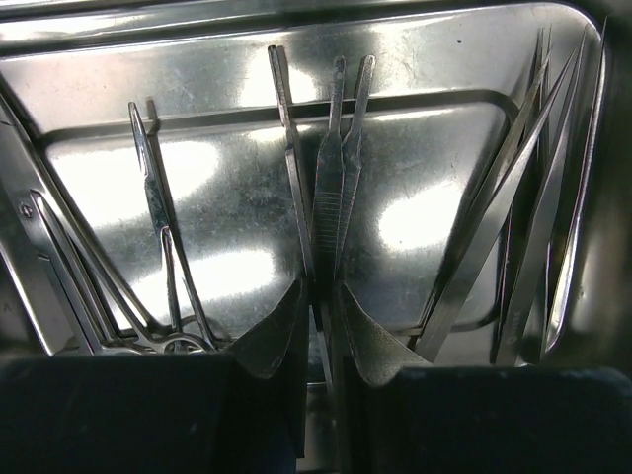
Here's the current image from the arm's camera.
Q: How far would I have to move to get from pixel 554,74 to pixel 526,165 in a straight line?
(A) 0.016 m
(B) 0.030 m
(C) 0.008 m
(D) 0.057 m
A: B
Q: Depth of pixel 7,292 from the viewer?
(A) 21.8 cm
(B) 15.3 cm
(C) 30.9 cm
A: B
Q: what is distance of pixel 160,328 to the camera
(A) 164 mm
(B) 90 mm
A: A
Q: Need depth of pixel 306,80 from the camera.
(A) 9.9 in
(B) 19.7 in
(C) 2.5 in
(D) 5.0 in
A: D
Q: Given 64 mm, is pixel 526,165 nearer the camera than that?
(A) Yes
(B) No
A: B
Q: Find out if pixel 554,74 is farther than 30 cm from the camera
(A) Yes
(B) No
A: B
